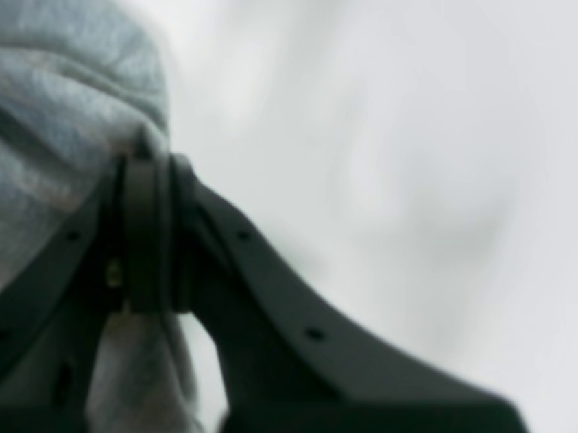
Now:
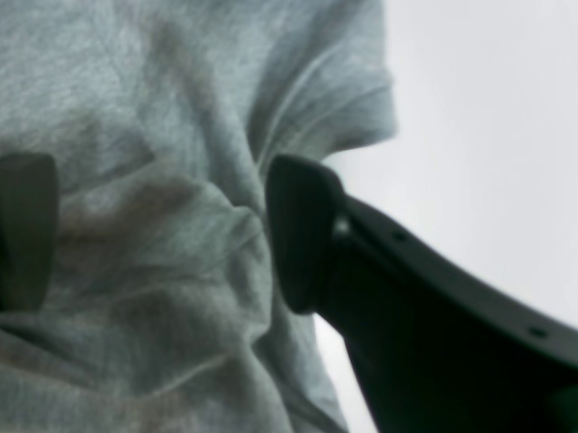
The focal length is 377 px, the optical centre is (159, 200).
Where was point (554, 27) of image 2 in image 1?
[561, 220]
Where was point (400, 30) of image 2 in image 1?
[305, 236]
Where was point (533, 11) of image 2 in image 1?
[527, 196]
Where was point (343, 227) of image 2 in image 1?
on the gripper
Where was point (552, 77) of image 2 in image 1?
[556, 296]
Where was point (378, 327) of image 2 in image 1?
on the gripper
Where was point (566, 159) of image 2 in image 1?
[573, 419]
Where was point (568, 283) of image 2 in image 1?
out of view
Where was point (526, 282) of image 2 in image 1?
out of view
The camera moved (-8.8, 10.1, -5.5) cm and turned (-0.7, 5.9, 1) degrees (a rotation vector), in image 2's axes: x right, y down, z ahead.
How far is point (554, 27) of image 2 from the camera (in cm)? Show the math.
Match in image 1: (561, 220)
Lens distortion: too large to triangulate
Depth: about 20.8 cm
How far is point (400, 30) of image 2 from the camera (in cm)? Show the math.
Match in image 1: (305, 236)
Lens distortion: small
Corrected for the turn = (305, 236) rotated by (0.7, -5.9, -1) degrees = (262, 228)
Parallax in y = 228 - 30 = 198 px
Pixels from centre = 228 - 200 = 28 px
Depth = (focal length * move down - pixels from centre * move ahead) / parallax = (377 * 10.1 - 28 * (-5.5)) / 198 = (3807.7 - (-154)) / 198 = 3961.7 / 198 = 20.0 cm
